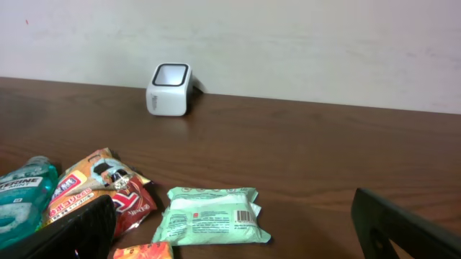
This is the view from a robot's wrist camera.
Along the approach axis only, how far from the fingertips to the teal pack at [213, 220] in centimetres? Round it. Tell me briefly.
Something like 12 centimeters.
Can you confirm the jaws are lined up with the teal pack at [213, 220] to within 5.1 centimeters?
No
